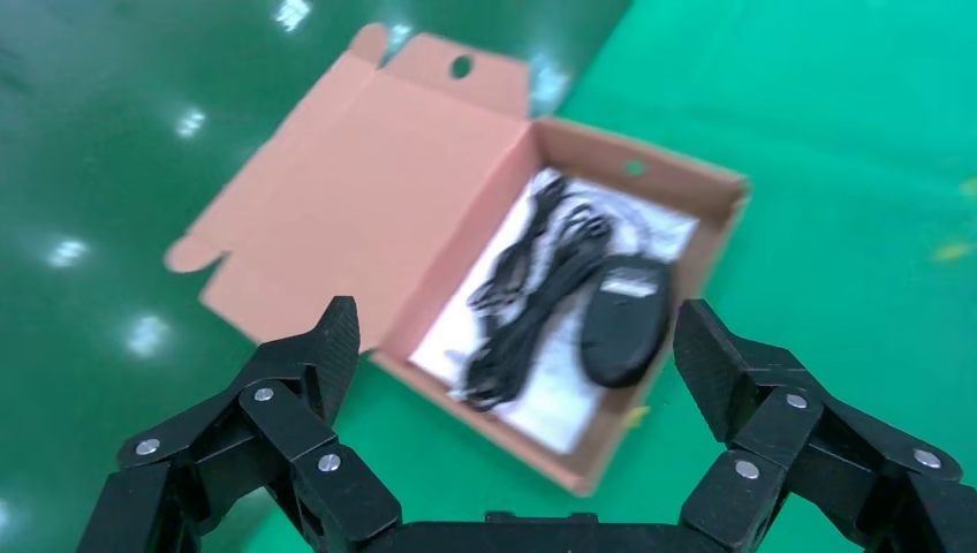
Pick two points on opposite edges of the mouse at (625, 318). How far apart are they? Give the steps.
Actual size: about 10.0 cm
Endpoints: (609, 388), (641, 254)
Size in pixels = sqrt((641 - 609)^2 + (388 - 254)^2) = 138 px
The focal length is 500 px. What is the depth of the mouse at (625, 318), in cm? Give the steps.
Depth = focal length * actual size / size in pixels = 500 * 10.0 / 138 = 36.2 cm
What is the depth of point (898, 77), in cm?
40.3
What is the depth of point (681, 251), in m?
0.39
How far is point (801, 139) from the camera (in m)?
0.40
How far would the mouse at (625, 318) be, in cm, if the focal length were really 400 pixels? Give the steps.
Depth = focal length * actual size / size in pixels = 400 * 10.0 / 138 = 29.0 cm
